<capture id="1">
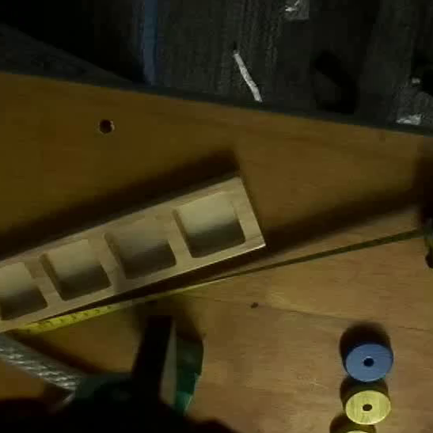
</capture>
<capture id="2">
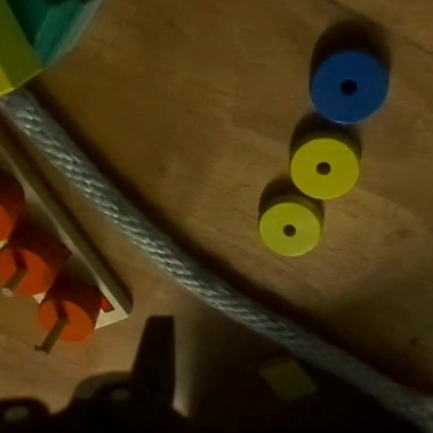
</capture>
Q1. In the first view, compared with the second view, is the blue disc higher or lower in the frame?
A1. Lower

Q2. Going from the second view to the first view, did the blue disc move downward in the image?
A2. Yes

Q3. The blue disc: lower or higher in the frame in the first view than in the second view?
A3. Lower

